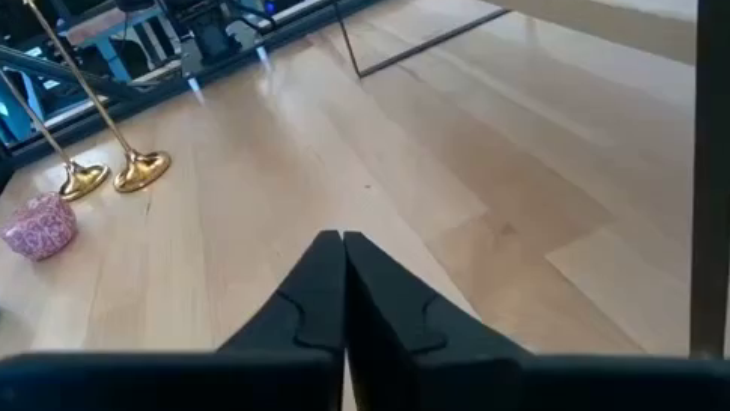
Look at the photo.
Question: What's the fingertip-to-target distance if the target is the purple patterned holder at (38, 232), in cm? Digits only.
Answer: 41.6

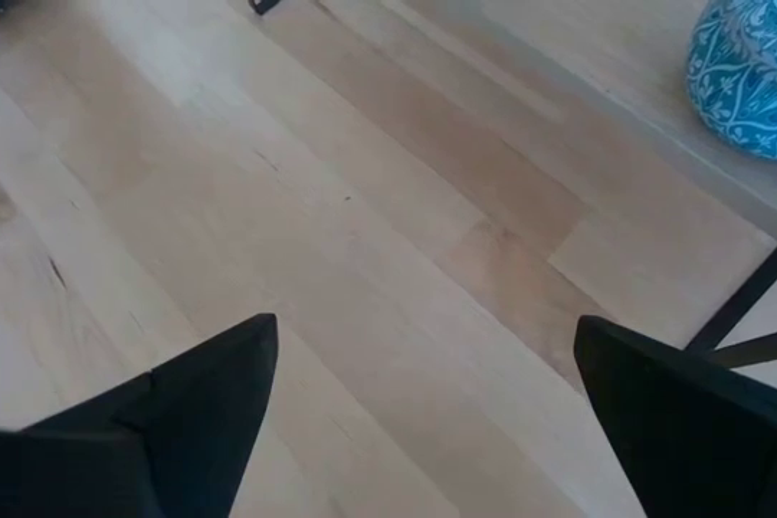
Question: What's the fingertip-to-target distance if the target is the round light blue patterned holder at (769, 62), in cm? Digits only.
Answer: 10.7

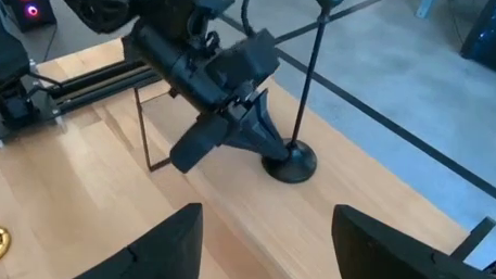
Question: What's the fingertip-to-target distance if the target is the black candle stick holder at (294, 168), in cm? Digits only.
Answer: 31.4

